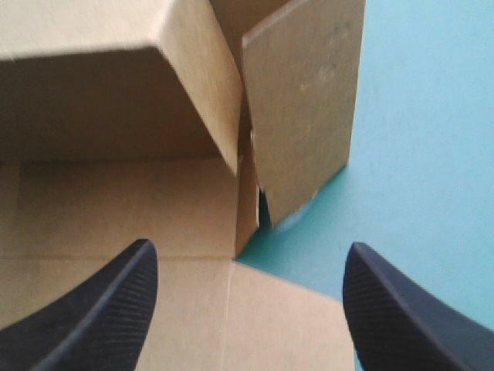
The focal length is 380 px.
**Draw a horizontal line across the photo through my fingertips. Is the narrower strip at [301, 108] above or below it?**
Above.

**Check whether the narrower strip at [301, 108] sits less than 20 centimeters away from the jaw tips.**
Yes.

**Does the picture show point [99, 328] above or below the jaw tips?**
Below.

